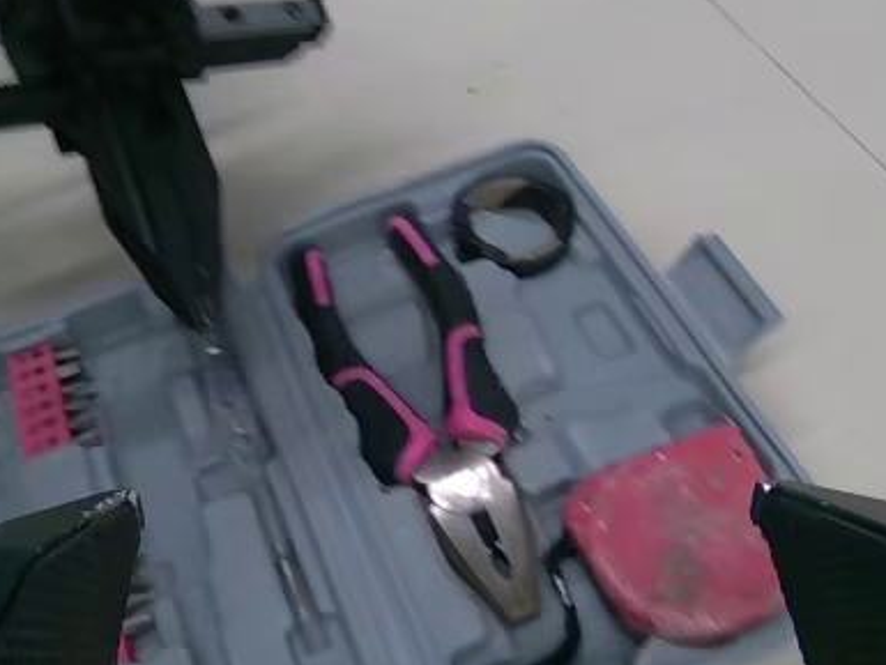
quick one: x, y, z of the scuffed red tape measure from the camera in cm? axes x right, y down, z forward. [8.4, 2.9, 24.9]
so where's the black tape roll relative to the camera? x, y, z please, in cm, axes x right, y down, z forward. [5.2, -8.7, 33.1]
